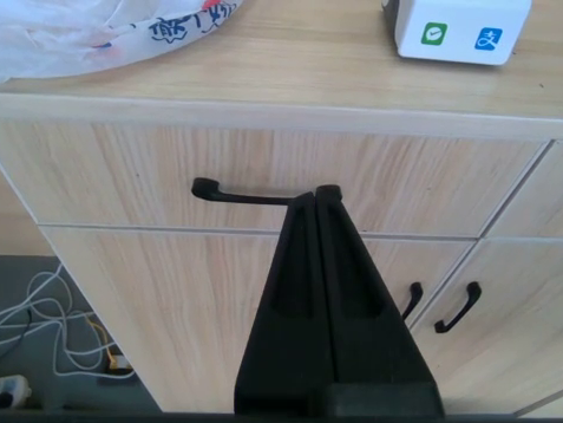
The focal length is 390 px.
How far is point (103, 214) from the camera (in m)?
0.353
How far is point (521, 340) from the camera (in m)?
0.635
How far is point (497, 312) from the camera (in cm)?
54.5
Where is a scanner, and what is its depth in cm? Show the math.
Location: (462, 27)
Edges: (391, 33), (519, 33)
Span in the image = 519 − 391 = 128 px
True span ≈ 9.9 cm
Distance from the camera = focal length × true span / span in the image = 390 × 9.9 / 128 = 30.2 cm
